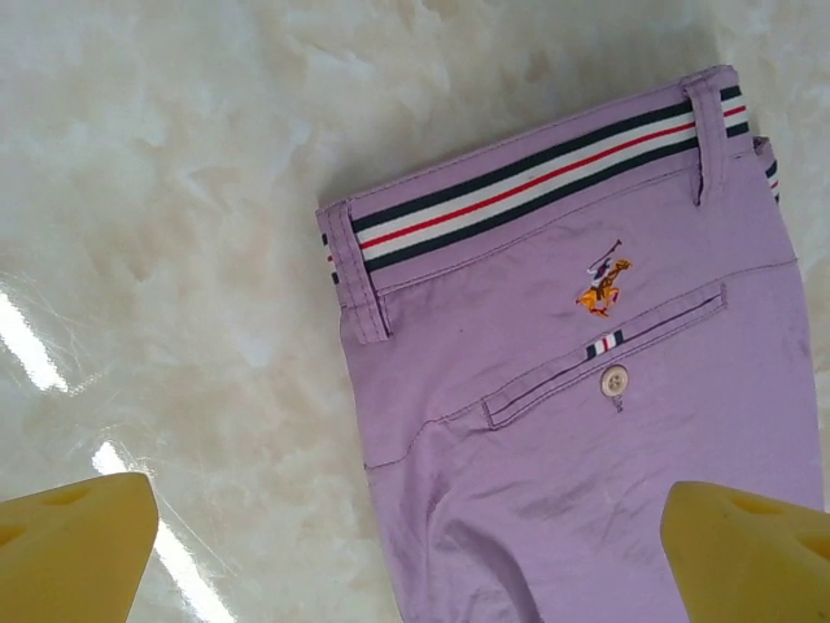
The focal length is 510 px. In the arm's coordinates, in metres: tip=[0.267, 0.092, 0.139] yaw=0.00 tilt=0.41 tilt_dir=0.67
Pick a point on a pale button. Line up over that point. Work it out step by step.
Pale button: pixel (614, 382)
Spot straight below the gripper: (310, 337)
Gap right in the picture ≈ 0.137 m
Gap up in the picture ≈ -0.026 m
Picture right, in the arm's axes = (cos(yaw), sin(yaw)) = (cos(0.00), sin(0.00)) = (1.000, 0.000)
Picture up, in the arm's axes = (-sin(yaw), cos(yaw)) = (0.000, 1.000)
Move = gap right × picture right + gap up × picture up = 0.137 × (1.000, 0.000) + (-0.026) × (0.000, 1.000) = (0.137, -0.026) m
Goal = tip + move = (0.267, 0.092) + (0.137, -0.026) = (0.404, 0.066) m
Distance to move = √(0.137² + (-0.026)²) = 0.139 m
Already lined up (within 0.02 m)? 0.139 ≥ 0.02, so no
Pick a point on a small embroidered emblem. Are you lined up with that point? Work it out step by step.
Small embroidered emblem: pixel (603, 279)
Spot straight below the gripper: (310, 337)
Gap right in the picture ≈ 0.125 m
Gap up in the picture ≈ 0.023 m
Picture right, in the arm's axes = (cos(yaw), sin(yaw)) = (cos(0.00), sin(0.00)) = (1.000, 0.000)
Picture up, in the arm's axes = (-sin(yaw), cos(yaw)) = (0.000, 1.000)
Move = gap right × picture right + gap up × picture up = 0.125 × (1.000, 0.000) + 0.023 × (0.000, 1.000) = (0.125, 0.023) m
Goal = tip + move = (0.267, 0.092) + (0.125, 0.023) = (0.392, 0.115) m
Distance to move = √(0.125² + 0.023²) = 0.127 m
Lined up (within 0.02 m)? 0.127 ≥ 0.02, so no
